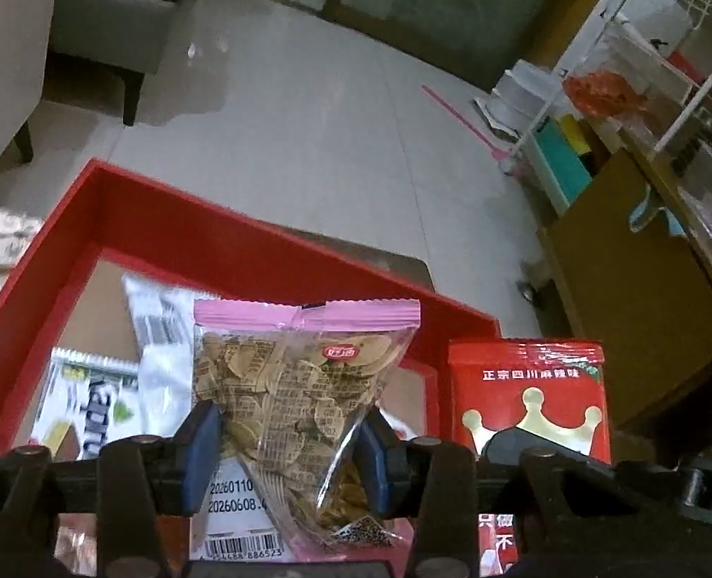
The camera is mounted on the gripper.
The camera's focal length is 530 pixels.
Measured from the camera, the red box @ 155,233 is 12.2 inches away.
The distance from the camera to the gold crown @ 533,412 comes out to 7.0 inches.
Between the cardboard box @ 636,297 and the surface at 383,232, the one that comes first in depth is the cardboard box @ 636,297.
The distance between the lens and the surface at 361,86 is 53.3 inches.
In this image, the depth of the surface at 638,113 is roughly 38.2 inches.
